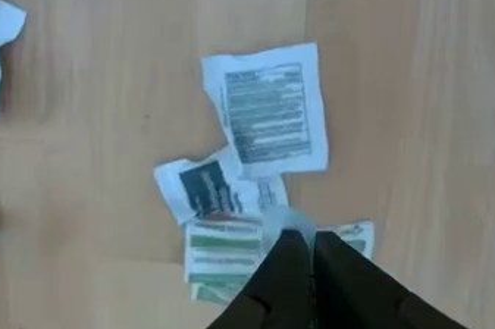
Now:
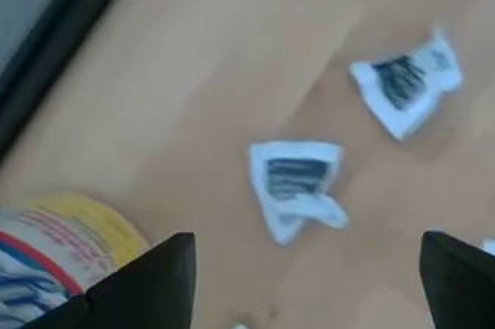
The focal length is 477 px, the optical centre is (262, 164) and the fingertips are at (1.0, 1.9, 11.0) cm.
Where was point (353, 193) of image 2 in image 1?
[5, 191]
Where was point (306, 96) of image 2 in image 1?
out of view
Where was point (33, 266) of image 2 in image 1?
out of view
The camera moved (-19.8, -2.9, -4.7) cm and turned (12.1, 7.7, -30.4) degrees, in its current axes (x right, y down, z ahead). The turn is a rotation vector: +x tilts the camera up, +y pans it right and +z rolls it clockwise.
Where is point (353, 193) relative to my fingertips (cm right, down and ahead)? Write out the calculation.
Match in image 1: (5, 191)
Lens distortion: small
Corrected for the turn = (5, 191) rotated by (-12.1, -7.7, 30.4) degrees = (-86, 130)
Parallax in x = -86 − 353 = -439 px
Pixels from centre = -86 − 262 = -348 px
Depth = (focal length × move right − pixels from centre × move ahead) ÷ parallax = (477 × (-19.8) − (-348) × (-4.7)) ÷ (-439) = (-9444.6 − 1635.6) ÷ (-439) = -11080.2 ÷ (-439) = 25.2 cm
Right of the camera = (x − centre x) × depth ÷ focal length = (353 − 262) × 25.2 ÷ 477 = 4.8 cm
Down from the camera = (y − centre y) × depth ÷ focal length = (193 − 164) × 25.2 ÷ 477 = 1.5 cm
Offset = (right, down, depth) − fingertips = (4.8, 1.5, 25.2) − (1.0, 1.9, 11.0) = (3.8, -0.4, 14.2) cm
Between the fingers? no
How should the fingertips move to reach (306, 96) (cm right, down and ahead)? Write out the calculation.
Match in image 1: out of view, so can't triangulate
Depth by eye ≈ 24.9 cm
Right of the camera = (x − centre x) × depth ÷ focal length = (306 − 262) × 24.9 ÷ 477 = 2.3 cm
Down from the camera = (y − centre y) × depth ÷ focal length = (96 − 164) × 24.9 ÷ 477 = -3.5 cm
Offset = (right, down, depth) − fingertips = (2.3, -3.5, 24.9) − (1.0, 1.9, 11.0) = (1.3, -5.4, 13.9) cm
Between the fingers? no
